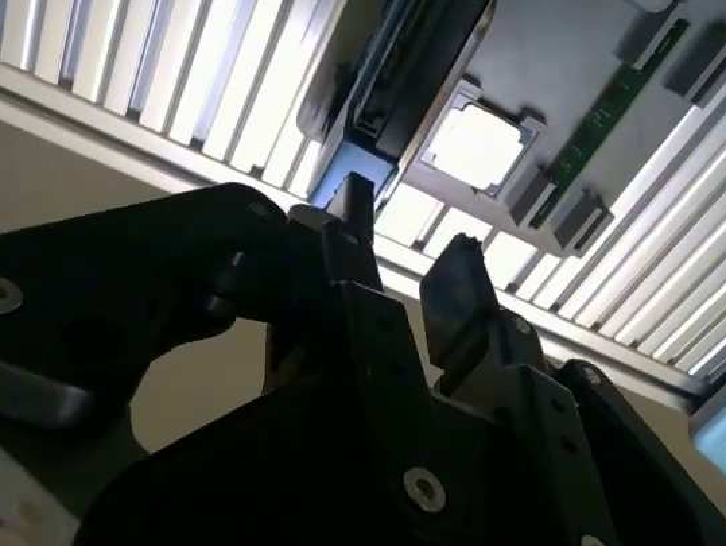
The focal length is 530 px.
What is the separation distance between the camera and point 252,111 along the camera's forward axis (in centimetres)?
32.4

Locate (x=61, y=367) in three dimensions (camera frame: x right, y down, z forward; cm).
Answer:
(-3.5, 1.1, 6.2)

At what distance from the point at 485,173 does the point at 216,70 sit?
17.1cm

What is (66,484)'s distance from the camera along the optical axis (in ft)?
0.19

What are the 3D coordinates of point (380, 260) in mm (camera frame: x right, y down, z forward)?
(13, -9, 381)

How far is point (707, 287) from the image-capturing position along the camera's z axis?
382 millimetres

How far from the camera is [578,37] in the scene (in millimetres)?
287

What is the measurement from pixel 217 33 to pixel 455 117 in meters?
0.14

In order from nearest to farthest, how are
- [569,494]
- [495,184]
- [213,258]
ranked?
1. [569,494]
2. [213,258]
3. [495,184]

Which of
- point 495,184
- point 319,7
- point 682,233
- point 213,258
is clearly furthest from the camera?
point 682,233

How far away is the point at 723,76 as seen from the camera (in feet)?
0.90

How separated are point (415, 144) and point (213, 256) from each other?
10.2cm

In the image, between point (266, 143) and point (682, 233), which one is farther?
point (682, 233)

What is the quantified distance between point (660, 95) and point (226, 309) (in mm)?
307

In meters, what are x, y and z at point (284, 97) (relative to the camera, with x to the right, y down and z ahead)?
(-0.047, -0.105, 0.318)

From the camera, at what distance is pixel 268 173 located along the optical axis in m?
0.34

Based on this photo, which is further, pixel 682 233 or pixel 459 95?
pixel 682 233

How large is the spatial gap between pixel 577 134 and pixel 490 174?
5.7 cm

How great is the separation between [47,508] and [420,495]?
0.04 metres

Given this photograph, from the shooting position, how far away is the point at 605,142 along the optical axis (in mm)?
290

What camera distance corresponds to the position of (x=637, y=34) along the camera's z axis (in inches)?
11.05

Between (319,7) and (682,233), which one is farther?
(682,233)

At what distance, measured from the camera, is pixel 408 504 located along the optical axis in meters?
0.06
